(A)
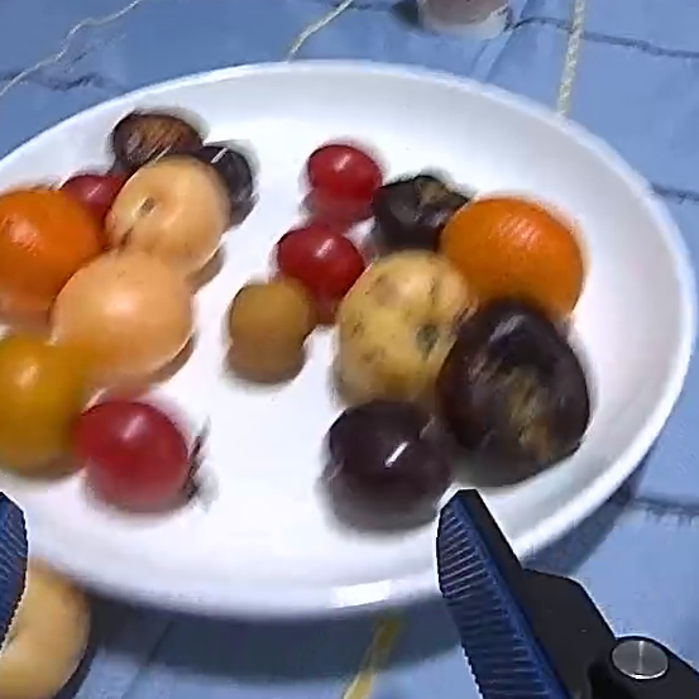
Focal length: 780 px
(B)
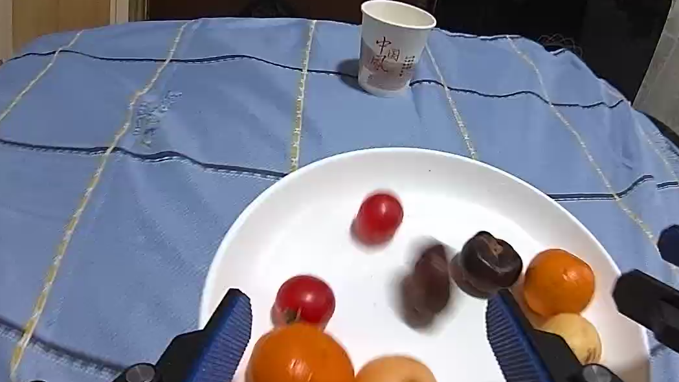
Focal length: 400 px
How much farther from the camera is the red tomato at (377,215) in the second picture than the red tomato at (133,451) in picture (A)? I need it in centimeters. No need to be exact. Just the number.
4
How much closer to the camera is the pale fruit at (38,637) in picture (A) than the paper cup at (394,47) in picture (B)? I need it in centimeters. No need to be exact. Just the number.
19
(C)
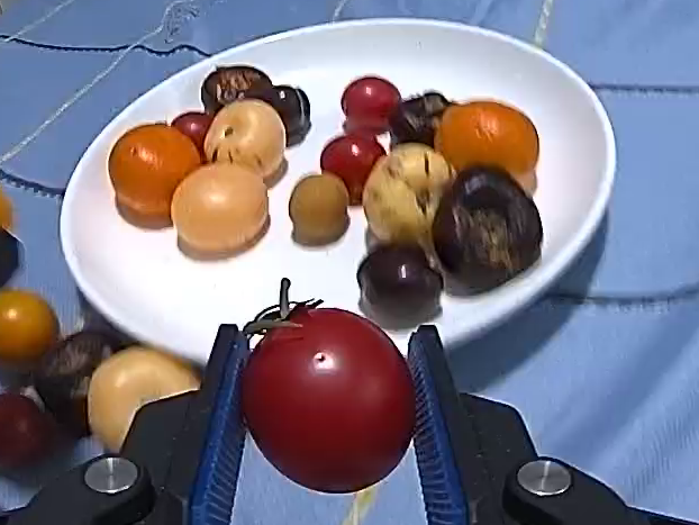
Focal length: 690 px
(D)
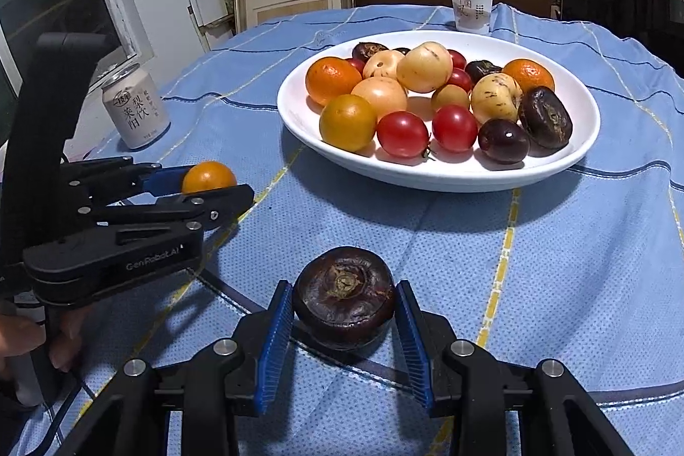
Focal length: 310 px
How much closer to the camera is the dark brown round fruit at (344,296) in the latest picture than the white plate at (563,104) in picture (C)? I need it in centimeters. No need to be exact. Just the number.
21
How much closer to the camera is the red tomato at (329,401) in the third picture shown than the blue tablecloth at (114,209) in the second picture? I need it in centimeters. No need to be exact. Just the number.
13
